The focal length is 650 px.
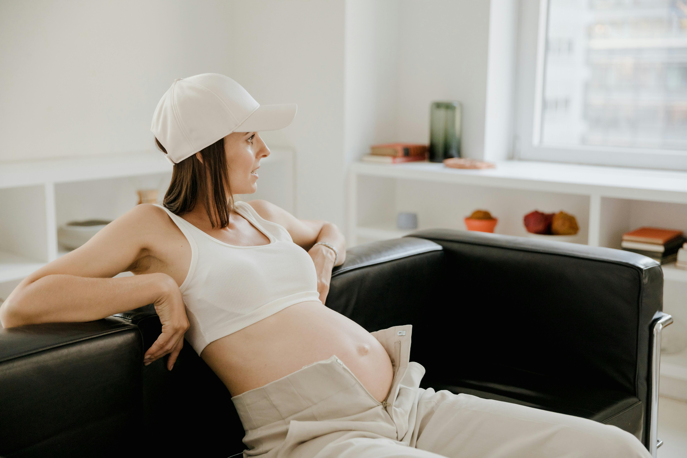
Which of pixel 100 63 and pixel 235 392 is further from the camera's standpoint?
pixel 100 63

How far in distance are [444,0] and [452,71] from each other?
1.12 feet

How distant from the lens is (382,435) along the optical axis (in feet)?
4.09

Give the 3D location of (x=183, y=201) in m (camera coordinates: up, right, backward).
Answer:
(0.06, -0.35, -1.42)

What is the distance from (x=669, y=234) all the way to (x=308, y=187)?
1.69 metres

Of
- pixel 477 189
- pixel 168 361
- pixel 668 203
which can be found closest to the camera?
pixel 168 361

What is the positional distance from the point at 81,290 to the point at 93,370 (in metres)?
0.15

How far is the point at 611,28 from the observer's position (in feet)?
9.96

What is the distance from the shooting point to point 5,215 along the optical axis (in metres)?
2.59

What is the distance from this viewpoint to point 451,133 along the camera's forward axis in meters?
3.20

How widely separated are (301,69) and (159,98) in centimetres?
72

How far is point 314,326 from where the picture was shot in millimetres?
1349

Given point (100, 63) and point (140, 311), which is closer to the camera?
point (140, 311)

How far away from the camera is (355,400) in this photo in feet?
4.14

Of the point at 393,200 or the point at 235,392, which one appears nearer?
the point at 235,392

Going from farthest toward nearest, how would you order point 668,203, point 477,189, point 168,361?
point 477,189, point 668,203, point 168,361

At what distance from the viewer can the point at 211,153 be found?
141 cm

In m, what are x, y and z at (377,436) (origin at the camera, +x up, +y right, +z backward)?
(-0.39, 0.06, -1.23)

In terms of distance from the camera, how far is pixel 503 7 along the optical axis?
10.3ft

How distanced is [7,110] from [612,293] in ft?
7.78

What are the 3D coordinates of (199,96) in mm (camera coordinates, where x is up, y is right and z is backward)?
(275, -298, -1353)

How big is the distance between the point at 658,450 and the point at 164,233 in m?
1.75

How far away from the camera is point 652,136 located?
300 centimetres
